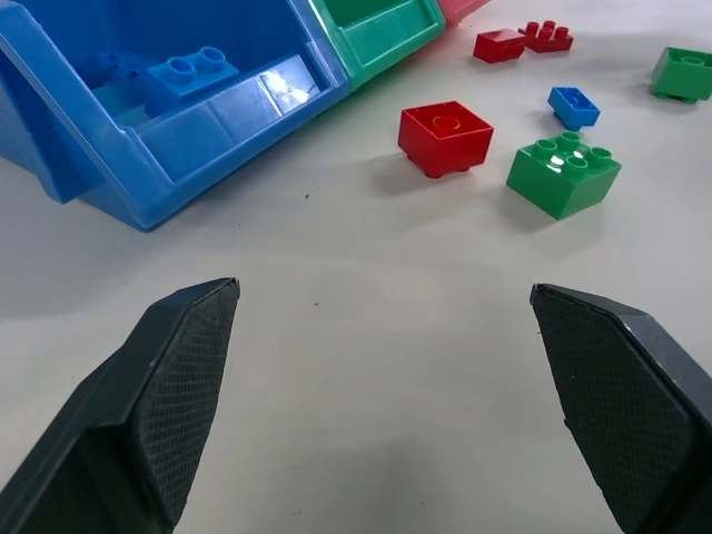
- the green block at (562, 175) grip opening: 5 cm
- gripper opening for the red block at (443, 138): 4 cm
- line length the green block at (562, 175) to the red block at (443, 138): 5 cm
